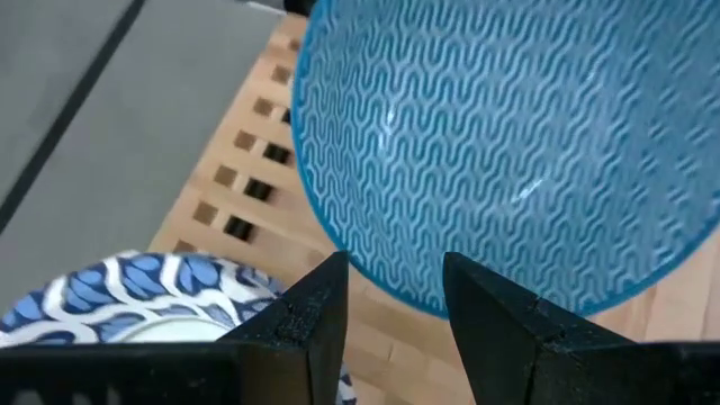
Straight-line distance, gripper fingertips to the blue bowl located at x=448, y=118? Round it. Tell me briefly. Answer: 7 cm, roughly.
